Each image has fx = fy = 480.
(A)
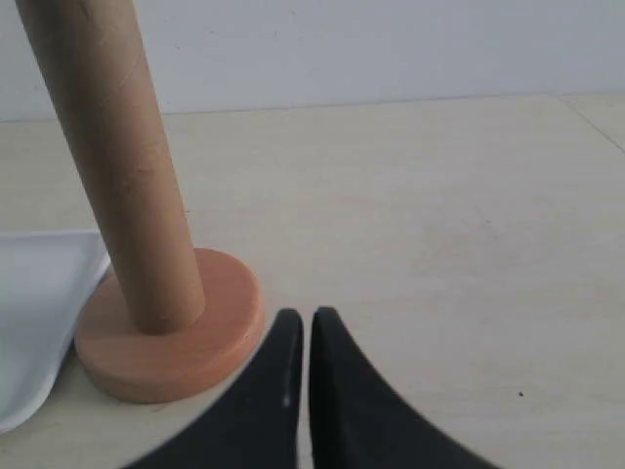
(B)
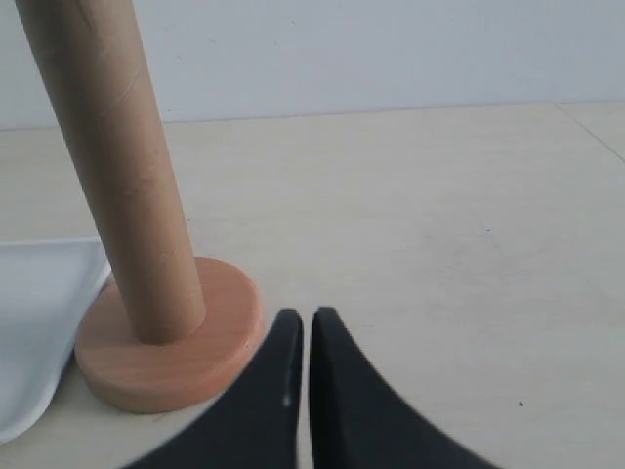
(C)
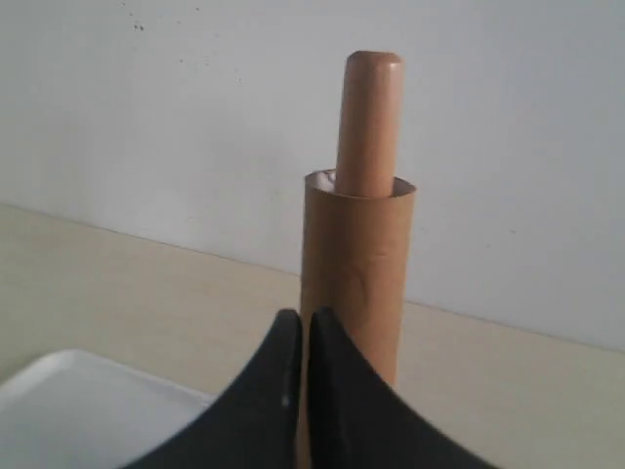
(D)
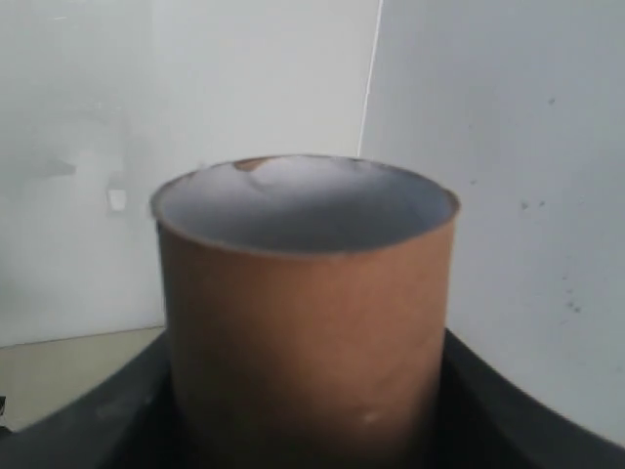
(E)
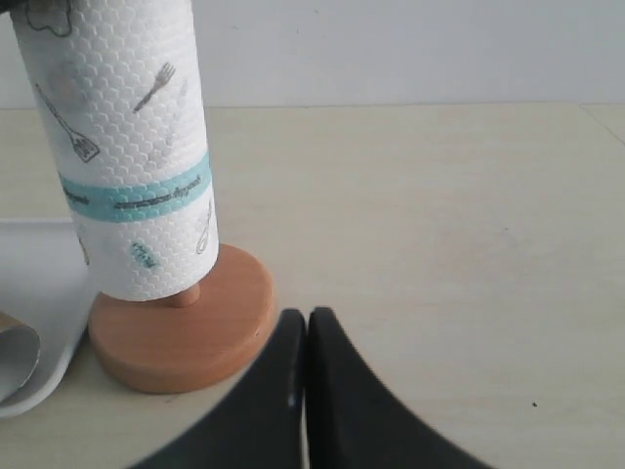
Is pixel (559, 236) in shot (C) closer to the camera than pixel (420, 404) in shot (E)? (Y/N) N
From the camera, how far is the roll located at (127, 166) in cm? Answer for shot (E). 20.7
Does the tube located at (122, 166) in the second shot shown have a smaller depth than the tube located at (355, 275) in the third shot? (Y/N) N
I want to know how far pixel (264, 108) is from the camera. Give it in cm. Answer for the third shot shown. 63.5
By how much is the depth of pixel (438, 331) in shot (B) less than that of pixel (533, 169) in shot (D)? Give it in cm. 26.4
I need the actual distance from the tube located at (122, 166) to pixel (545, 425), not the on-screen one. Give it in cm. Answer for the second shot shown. 27.1
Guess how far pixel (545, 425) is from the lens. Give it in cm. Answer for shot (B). 27.6
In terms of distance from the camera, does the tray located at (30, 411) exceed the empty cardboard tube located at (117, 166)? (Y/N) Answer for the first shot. Y
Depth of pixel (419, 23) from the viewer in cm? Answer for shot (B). 60.0
